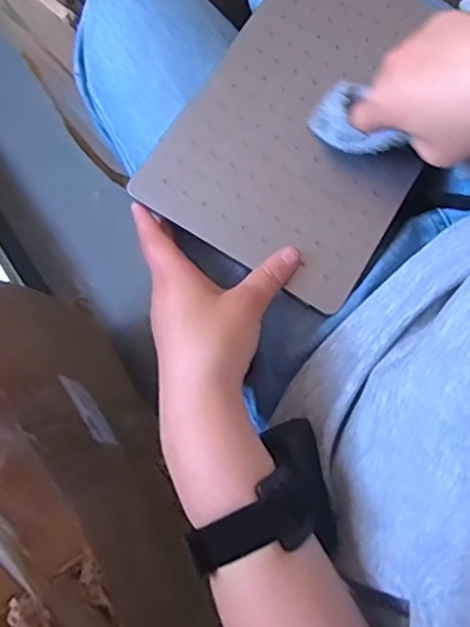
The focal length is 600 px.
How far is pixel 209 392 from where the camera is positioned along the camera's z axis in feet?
1.133

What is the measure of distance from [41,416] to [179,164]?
232mm

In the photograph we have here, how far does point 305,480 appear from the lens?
369mm

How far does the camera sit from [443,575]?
0.748ft

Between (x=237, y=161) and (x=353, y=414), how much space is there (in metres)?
0.185

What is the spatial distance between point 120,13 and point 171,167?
5.52 inches

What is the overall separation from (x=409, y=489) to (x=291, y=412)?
0.099 metres

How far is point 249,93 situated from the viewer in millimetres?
417

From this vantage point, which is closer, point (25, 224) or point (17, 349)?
point (17, 349)

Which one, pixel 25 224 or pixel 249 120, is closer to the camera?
pixel 249 120

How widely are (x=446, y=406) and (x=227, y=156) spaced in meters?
0.221

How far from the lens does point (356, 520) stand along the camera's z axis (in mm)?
355

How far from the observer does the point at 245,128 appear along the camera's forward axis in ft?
1.364

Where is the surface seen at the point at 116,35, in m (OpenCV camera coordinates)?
(-0.092, -0.214, 0.449)

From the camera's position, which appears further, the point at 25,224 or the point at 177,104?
the point at 25,224

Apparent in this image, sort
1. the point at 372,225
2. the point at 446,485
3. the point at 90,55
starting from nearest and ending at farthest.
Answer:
1. the point at 446,485
2. the point at 372,225
3. the point at 90,55

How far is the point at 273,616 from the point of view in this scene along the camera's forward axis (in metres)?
0.310

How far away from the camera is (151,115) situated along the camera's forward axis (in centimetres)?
43.9

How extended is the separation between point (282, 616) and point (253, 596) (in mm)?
16

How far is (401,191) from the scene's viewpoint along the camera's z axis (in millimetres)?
403

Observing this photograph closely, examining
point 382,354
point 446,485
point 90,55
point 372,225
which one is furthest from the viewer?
point 90,55

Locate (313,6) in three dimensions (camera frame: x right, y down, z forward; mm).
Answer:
(58, -231, 421)

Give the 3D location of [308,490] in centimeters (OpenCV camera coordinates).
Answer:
(4.4, 9.8, 36.7)
